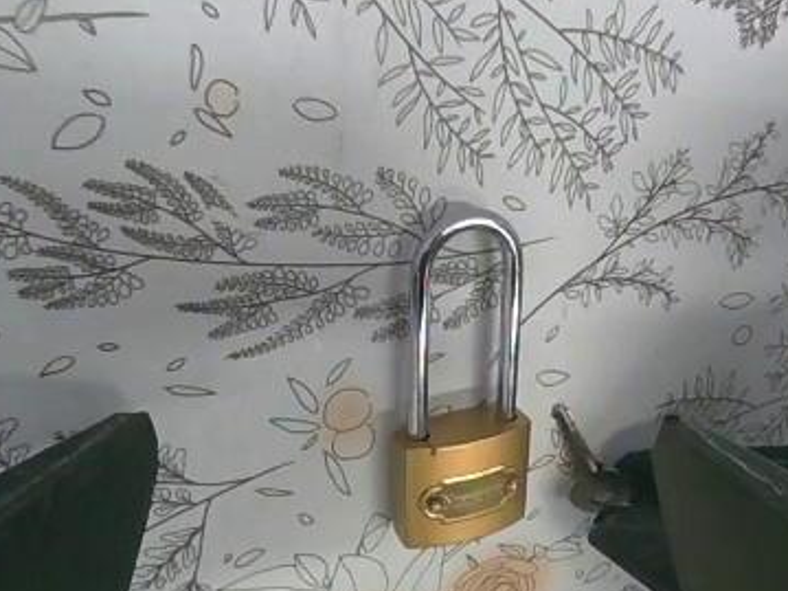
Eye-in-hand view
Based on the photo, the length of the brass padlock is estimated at 7 cm.
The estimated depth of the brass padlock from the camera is 18 cm.
